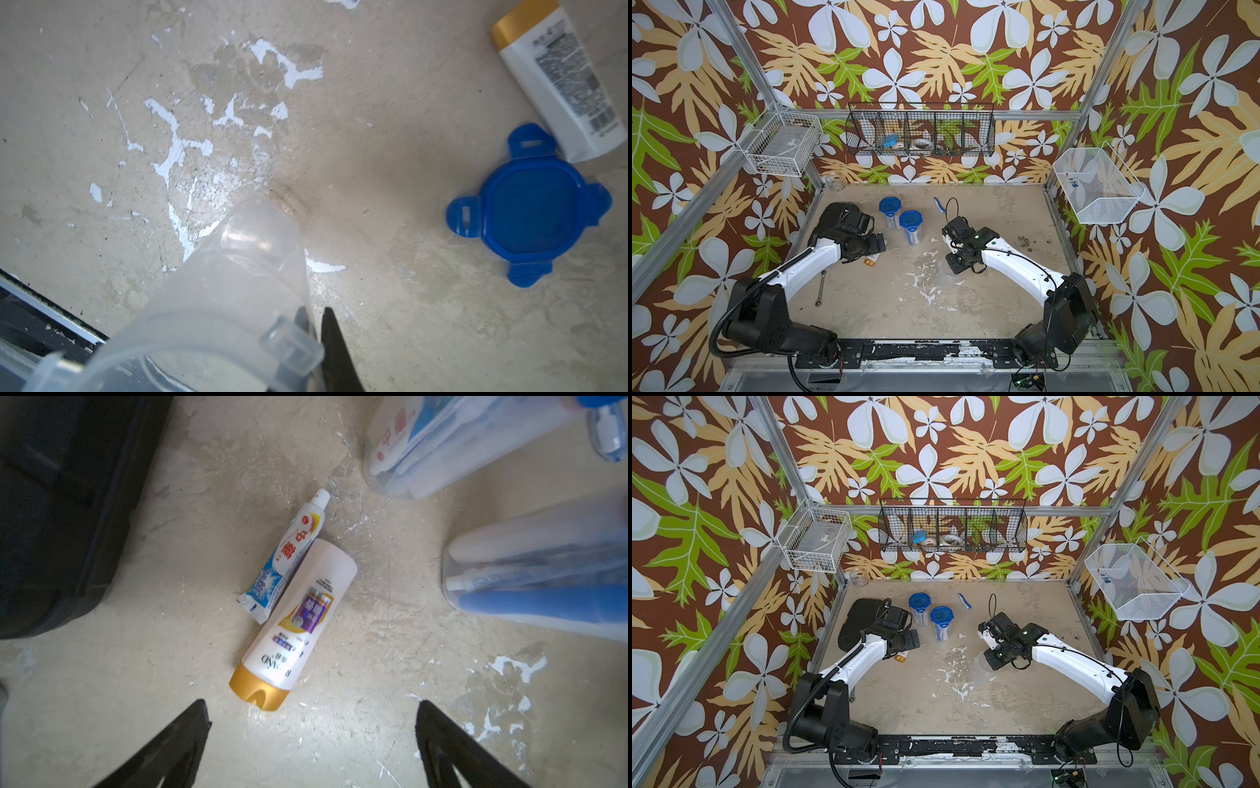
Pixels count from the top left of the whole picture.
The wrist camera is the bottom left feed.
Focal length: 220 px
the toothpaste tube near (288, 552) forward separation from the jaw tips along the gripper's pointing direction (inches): 4
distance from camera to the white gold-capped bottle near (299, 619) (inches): 6
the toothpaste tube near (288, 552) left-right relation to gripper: left
